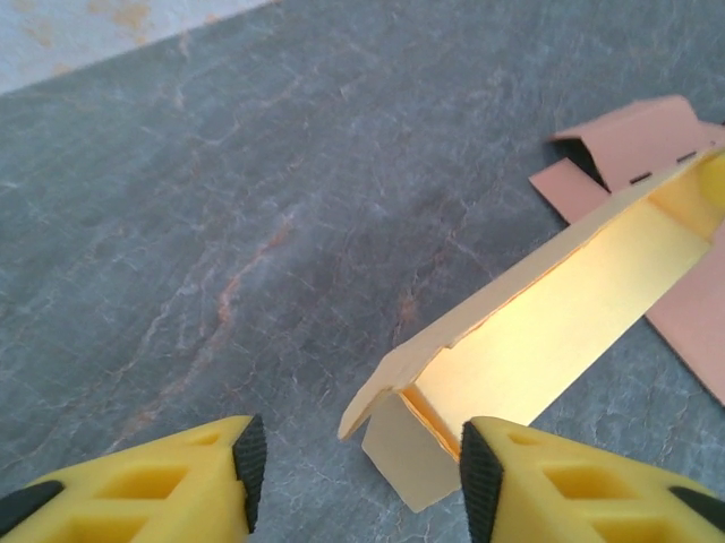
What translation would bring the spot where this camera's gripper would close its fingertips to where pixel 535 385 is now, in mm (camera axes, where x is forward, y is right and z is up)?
(54, 58, -3)

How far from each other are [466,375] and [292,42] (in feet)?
1.244

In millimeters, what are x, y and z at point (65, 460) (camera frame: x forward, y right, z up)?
(229, -151, -98)

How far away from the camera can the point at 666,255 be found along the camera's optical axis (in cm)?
17.6

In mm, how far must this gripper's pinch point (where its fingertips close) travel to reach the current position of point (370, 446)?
135

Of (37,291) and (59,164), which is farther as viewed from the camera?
(59,164)

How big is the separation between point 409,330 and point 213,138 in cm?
21.5

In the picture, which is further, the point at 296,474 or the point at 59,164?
the point at 59,164

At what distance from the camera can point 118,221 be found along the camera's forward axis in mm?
305

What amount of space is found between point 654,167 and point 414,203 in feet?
0.587

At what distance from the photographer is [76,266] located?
11.24 inches

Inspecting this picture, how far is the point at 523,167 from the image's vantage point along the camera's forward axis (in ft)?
1.132

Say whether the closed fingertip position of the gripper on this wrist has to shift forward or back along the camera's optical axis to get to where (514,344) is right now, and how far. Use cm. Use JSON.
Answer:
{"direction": "forward", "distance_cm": 5.4}

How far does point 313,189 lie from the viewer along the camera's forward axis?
0.325 m

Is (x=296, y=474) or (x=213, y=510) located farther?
(x=296, y=474)

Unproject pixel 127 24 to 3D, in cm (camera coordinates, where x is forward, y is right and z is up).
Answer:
(38.9, -20.3, 21.9)

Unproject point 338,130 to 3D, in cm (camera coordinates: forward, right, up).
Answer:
(35.7, -1.5, 11.4)

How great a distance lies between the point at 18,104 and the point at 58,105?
3.1 centimetres

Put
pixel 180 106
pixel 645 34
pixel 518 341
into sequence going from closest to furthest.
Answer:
pixel 518 341, pixel 180 106, pixel 645 34

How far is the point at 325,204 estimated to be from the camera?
1.047ft

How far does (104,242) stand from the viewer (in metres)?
0.295

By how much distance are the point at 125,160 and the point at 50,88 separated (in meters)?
0.114

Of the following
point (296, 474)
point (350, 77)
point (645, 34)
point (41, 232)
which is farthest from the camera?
point (645, 34)

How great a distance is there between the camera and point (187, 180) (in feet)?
1.066

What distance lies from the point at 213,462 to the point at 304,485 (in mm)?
177

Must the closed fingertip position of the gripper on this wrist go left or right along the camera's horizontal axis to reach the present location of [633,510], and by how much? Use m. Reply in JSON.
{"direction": "right", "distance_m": 0.035}

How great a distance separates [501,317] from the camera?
14.8 centimetres
